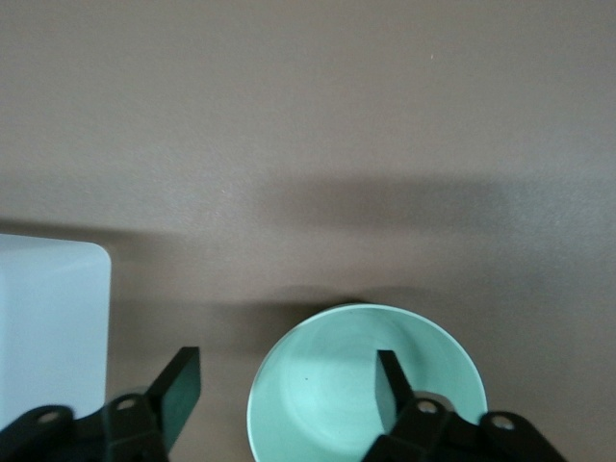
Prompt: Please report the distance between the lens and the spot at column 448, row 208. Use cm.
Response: about 22.0cm

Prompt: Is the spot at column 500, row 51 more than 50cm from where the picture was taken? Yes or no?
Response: no

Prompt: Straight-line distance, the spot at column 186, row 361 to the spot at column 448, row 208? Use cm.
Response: about 16.3cm

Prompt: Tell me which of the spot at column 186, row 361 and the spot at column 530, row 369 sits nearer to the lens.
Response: the spot at column 186, row 361

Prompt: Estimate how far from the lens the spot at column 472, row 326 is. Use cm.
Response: about 22.5cm

